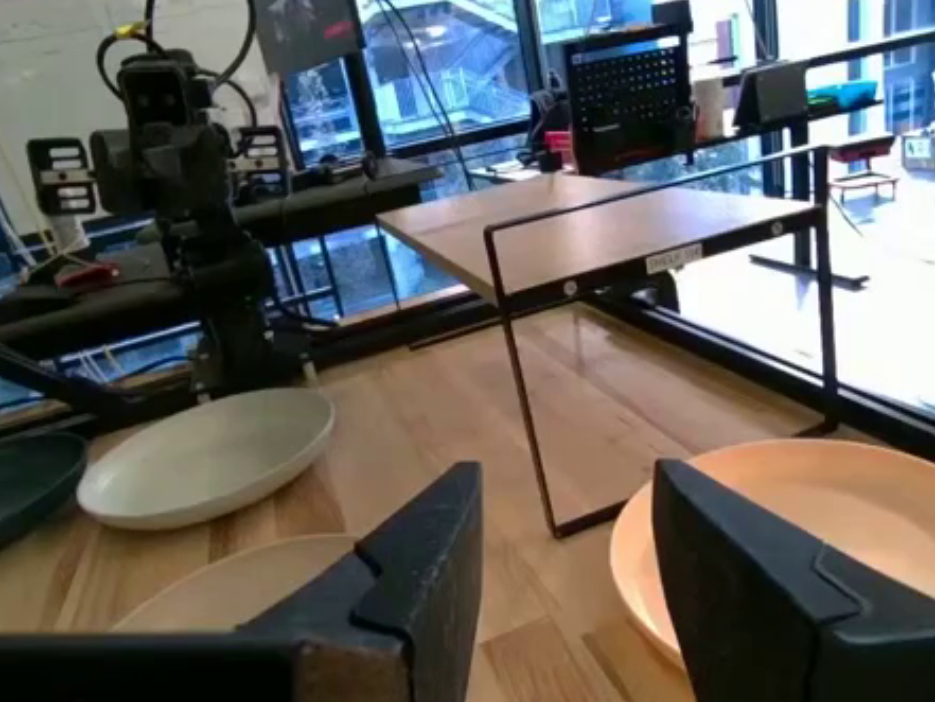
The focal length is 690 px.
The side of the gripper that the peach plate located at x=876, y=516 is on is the right.
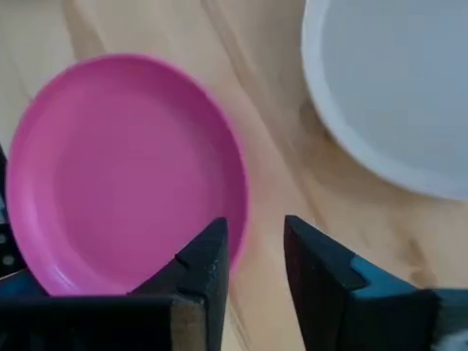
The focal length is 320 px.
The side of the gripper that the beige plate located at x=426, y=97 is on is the right.
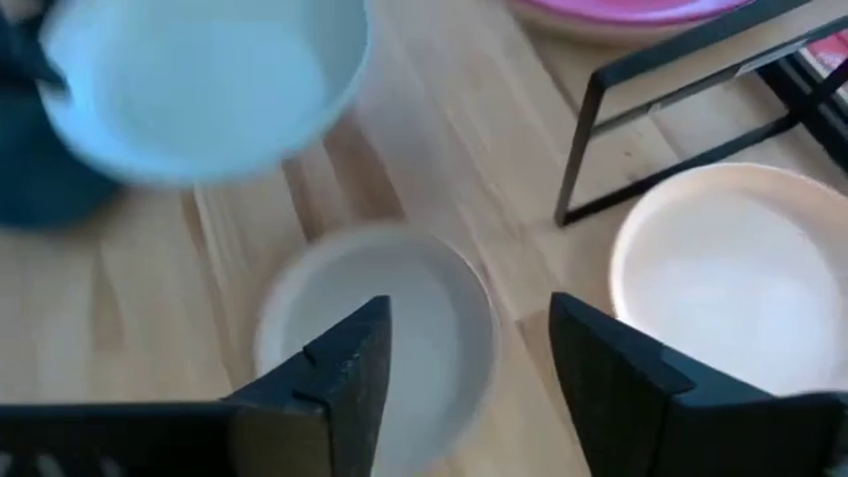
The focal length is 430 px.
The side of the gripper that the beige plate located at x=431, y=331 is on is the left.
